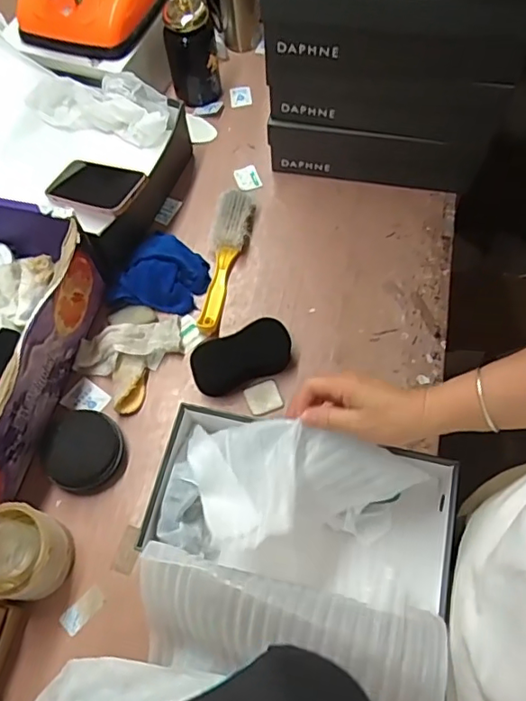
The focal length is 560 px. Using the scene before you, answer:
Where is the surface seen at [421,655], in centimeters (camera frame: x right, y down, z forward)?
(13.0, 25.0, 45.8)

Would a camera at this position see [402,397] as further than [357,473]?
No

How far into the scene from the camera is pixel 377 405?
0.49 meters

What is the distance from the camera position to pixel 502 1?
1.885 feet

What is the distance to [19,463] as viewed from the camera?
63.8 cm

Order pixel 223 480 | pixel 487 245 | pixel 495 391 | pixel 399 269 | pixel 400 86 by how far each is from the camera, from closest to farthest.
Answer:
1. pixel 495 391
2. pixel 223 480
3. pixel 400 86
4. pixel 399 269
5. pixel 487 245

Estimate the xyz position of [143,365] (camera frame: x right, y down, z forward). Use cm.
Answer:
(-15.1, 1.9, 70.8)

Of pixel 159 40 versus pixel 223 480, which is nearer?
pixel 223 480

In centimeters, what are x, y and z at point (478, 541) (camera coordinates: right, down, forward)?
(18.0, 15.9, 46.5)

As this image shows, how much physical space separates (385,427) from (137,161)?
56.1 cm

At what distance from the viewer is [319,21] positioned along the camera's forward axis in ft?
2.07

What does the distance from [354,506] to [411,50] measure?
19.92 inches

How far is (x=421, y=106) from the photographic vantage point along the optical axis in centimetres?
69.8

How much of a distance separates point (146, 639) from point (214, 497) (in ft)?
0.58

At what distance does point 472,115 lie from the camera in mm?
697

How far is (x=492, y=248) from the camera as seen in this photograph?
4.599 feet

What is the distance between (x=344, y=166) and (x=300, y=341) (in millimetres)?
284

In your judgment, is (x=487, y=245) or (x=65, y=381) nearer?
(x=65, y=381)

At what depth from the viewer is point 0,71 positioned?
2.601 ft

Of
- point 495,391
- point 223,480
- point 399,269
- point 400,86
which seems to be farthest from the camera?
point 399,269

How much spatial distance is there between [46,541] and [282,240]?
0.49 metres

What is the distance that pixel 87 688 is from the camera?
0.52m

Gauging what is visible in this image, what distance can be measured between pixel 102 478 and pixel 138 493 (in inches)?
1.77
